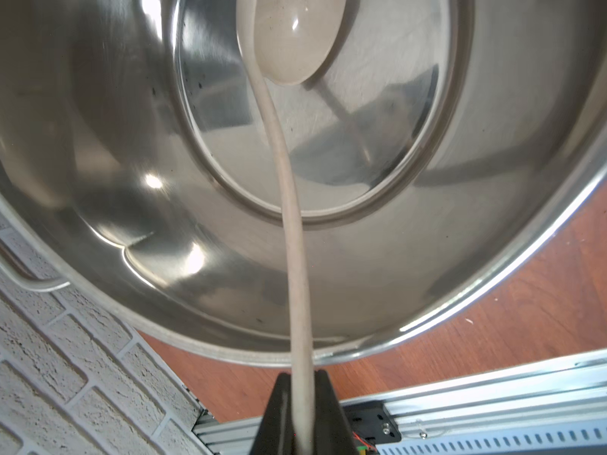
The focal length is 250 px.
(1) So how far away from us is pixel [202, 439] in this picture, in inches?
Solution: 20.4 in
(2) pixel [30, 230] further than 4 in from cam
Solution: Yes
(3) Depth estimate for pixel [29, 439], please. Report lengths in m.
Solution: 0.341 m
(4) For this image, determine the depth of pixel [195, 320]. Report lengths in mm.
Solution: 147 mm
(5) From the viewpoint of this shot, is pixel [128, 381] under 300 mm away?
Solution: No
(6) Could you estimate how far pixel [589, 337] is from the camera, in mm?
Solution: 247 mm
